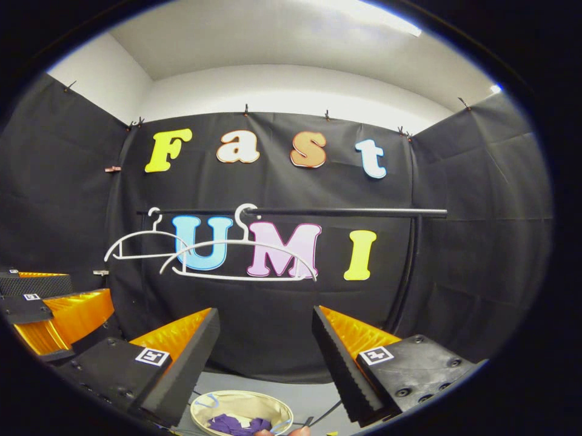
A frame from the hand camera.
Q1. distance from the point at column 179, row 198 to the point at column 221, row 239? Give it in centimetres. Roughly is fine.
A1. 35 cm

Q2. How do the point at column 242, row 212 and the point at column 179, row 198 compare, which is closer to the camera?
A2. the point at column 242, row 212

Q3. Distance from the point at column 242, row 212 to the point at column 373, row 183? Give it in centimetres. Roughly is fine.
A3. 86 cm

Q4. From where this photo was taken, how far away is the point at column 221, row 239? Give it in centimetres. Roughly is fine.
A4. 90 cm

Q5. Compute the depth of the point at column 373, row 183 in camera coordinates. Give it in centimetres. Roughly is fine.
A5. 102 cm

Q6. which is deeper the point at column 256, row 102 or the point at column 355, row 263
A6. the point at column 256, row 102

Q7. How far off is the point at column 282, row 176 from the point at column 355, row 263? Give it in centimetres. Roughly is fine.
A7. 64 cm

